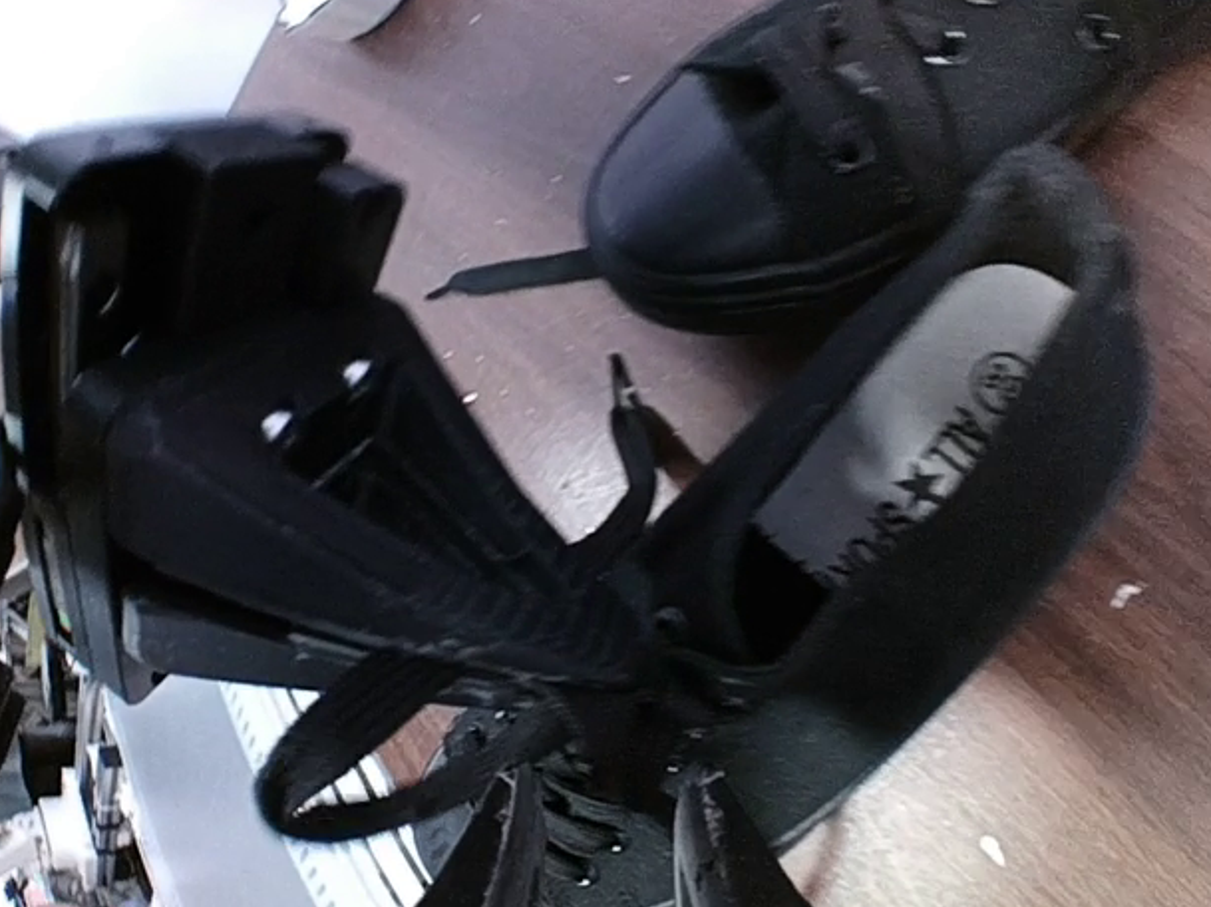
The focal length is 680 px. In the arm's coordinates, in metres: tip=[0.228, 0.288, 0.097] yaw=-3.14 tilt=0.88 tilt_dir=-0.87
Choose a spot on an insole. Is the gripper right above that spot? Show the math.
Insole: pixel (901, 444)
Where the gripper would land: (719, 744)
Gap right in the image ≈ 0.032 m
Gap up in the image ≈ 0.059 m
Image right, in the arm's axes = (cos(yaw), sin(yaw)) = (cos(-3.14), sin(-3.14)) = (-1.000, -0.002)
Image up, in the arm's axes = (-sin(yaw), cos(yaw)) = (0.002, -1.000)
Move = gap right · image right + gap up · image up = 0.032 · (-1.000, -0.002) + 0.059 · (0.002, -1.000) = (-0.032, -0.059) m
Goal = tip + move = (0.228, 0.288) + (-0.032, -0.059) = (0.196, 0.229) m
Distance to move = √((-0.032)² + (-0.059)²) = 0.067 m
Lined up (within 0.02 m)? 0.067 ≥ 0.02, so no
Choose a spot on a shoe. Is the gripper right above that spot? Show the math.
Shoe: pixel (1031, 396)
Where the gripper would land: (719, 744)
Gap right in the image ≈ 0.062 m
Gap up in the image ≈ 0.055 m
Image right, in the arm's axes = (cos(yaw), sin(yaw)) = (cos(-3.14), sin(-3.14)) = (-1.000, -0.002)
Image up, in the arm's axes = (-sin(yaw), cos(yaw)) = (0.002, -1.000)
Move = gap right · image right + gap up · image up = 0.062 · (-1.000, -0.002) + 0.055 · (0.002, -1.000) = (-0.062, -0.055) m
Goal = tip + move = (0.228, 0.288) + (-0.062, -0.055) = (0.166, 0.233) m
Distance to move = √((-0.062)² + (-0.055)²) = 0.083 m
Lined up (within 0.02 m)? 0.083 ≥ 0.02, so no
